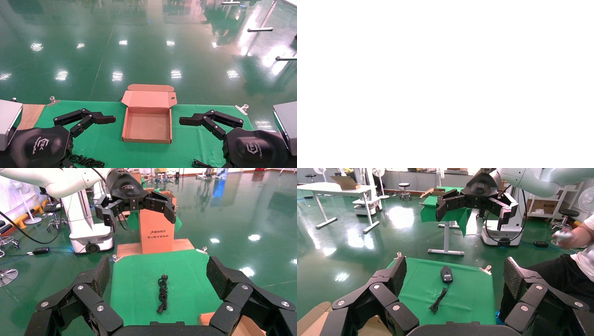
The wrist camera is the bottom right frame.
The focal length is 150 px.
Q: How wide must the gripper open to fit around the mouse at (446, 274)?
A: 7.2 centimetres
